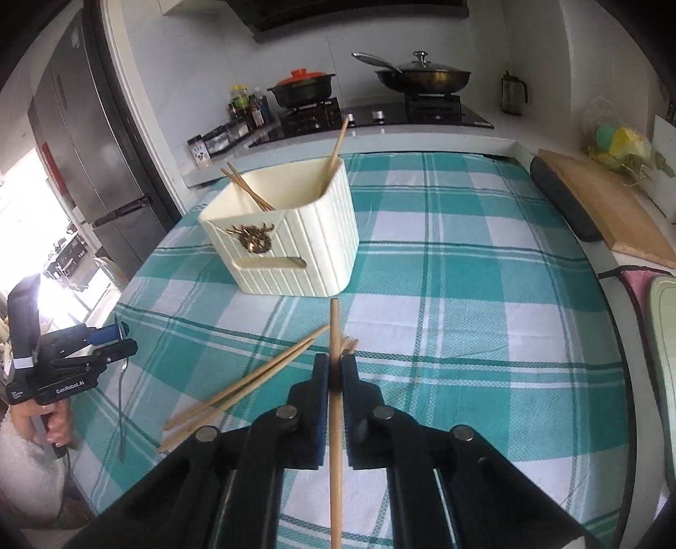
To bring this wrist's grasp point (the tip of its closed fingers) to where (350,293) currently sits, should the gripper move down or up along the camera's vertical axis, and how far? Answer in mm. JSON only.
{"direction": "up", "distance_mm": 35}

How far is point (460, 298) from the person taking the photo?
270 mm

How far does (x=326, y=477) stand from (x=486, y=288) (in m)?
0.262

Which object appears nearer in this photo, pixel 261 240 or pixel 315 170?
pixel 261 240

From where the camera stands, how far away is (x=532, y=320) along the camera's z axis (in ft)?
0.740

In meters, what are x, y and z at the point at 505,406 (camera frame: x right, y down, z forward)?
(0.157, 0.104, 0.181)

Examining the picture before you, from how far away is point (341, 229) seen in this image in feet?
0.912

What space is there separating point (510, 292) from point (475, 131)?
1.647ft

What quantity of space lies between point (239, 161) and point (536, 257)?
77.5 cm

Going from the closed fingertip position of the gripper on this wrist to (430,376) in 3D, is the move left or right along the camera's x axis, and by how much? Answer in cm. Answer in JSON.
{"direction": "right", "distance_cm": 9.1}

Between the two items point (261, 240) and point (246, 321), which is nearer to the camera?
point (261, 240)

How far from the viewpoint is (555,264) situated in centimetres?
26.2

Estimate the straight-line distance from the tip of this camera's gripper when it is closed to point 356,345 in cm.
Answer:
13.6

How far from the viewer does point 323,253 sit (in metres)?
0.263

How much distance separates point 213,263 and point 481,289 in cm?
41.2

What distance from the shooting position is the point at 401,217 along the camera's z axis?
1.287ft

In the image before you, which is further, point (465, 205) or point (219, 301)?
point (465, 205)

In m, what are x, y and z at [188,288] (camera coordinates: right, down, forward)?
(-0.244, -0.006, 0.391)

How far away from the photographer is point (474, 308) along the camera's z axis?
0.257m

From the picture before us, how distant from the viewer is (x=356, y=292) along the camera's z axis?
1.019 feet

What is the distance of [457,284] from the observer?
28.4cm

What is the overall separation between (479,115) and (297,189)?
0.766m

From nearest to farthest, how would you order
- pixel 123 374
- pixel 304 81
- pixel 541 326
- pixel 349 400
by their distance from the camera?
pixel 349 400 < pixel 541 326 < pixel 123 374 < pixel 304 81

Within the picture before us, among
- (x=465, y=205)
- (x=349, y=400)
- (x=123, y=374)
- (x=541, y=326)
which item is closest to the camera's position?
(x=349, y=400)

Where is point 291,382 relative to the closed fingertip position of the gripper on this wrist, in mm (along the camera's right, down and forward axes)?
(-43, 55, 121)

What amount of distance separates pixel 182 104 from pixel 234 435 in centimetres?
108.6

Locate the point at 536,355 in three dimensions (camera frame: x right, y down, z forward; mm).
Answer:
(209, 65, 200)
